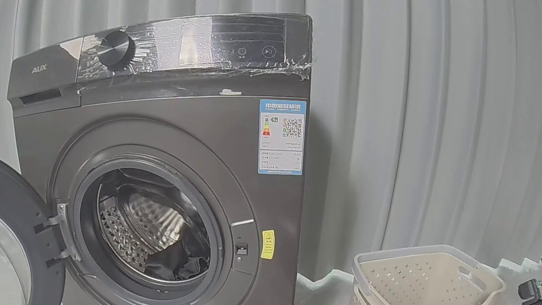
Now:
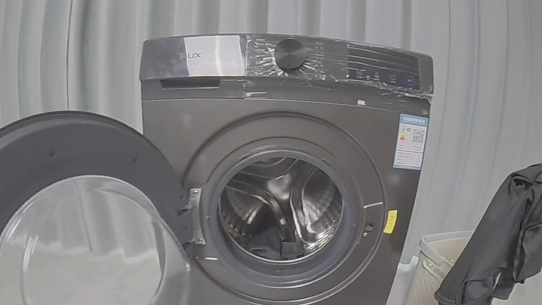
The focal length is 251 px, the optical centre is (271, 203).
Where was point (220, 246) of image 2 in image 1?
[96, 263]
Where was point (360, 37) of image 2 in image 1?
hidden
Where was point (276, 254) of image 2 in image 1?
[169, 273]
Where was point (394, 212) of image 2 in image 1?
[269, 232]
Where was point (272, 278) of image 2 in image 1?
[149, 301]
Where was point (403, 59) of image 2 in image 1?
[261, 25]
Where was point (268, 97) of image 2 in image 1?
[102, 102]
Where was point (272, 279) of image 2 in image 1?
[149, 302]
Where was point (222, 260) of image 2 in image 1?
[100, 278]
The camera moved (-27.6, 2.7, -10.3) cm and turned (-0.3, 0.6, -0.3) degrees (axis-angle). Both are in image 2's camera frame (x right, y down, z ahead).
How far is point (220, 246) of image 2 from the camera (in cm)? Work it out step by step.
Match in image 1: (96, 263)
Lens distortion: too large to triangulate
Depth by eye ≈ 56.9 cm
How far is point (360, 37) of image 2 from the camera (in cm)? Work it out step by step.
Match in image 1: hidden, so can't triangulate
Depth by eye ≈ 87.6 cm
